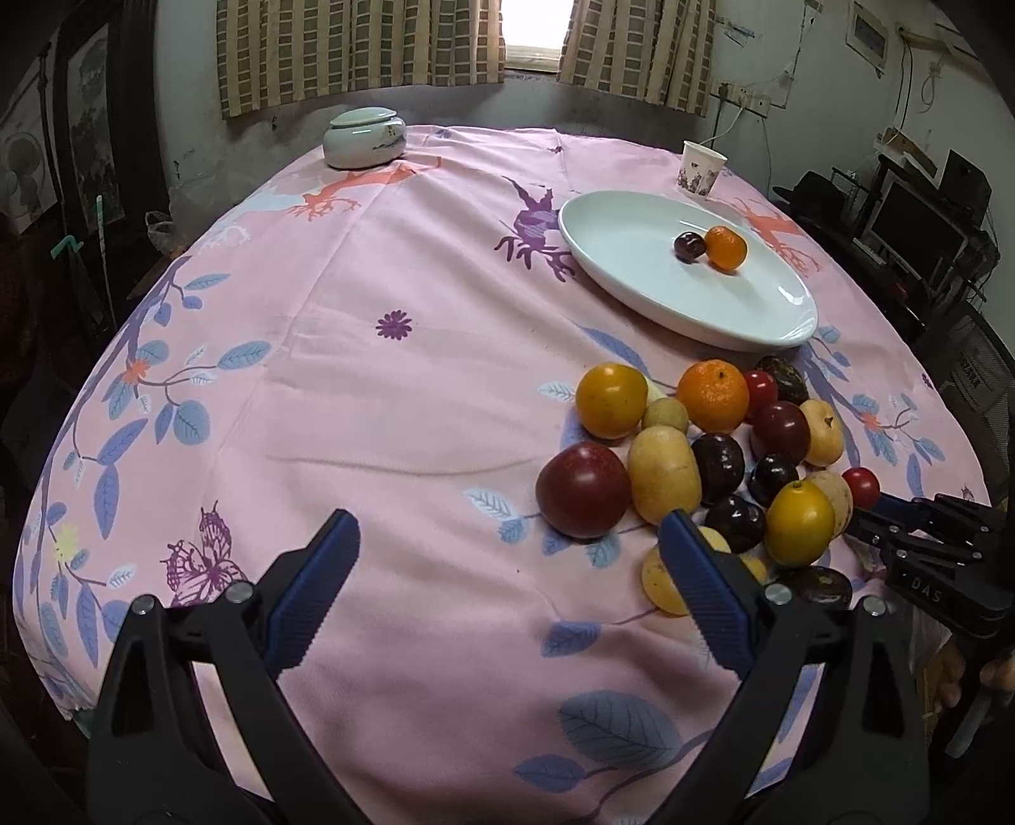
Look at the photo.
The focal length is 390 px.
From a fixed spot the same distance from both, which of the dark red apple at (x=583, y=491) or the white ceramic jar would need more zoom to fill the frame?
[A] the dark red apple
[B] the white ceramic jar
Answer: [A]
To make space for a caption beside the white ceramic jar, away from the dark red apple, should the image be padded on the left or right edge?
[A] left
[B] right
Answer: [A]
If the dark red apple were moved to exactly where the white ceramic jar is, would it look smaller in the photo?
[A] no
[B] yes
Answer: [B]
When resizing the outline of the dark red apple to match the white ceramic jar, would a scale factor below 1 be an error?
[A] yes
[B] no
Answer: [A]
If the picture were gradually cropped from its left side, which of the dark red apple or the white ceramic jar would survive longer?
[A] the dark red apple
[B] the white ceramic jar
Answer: [A]
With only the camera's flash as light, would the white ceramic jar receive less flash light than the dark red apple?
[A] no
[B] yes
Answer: [B]
